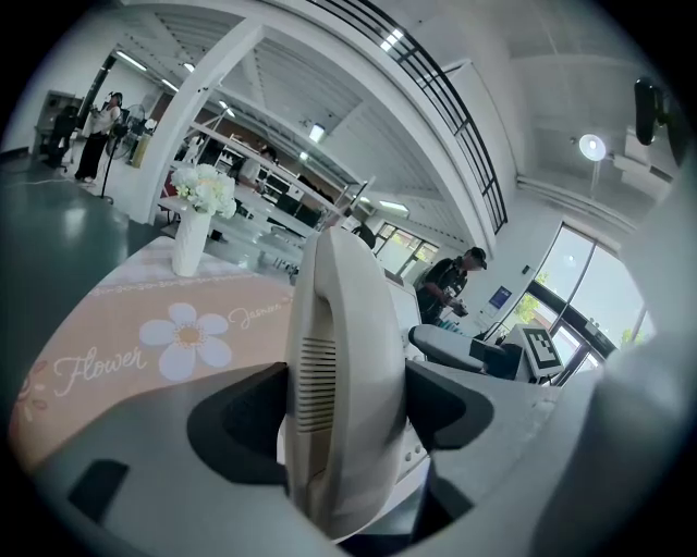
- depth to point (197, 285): 0.32 metres
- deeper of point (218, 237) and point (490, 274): point (490, 274)
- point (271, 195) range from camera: 4.88 metres
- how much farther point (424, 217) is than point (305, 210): 1.51 metres
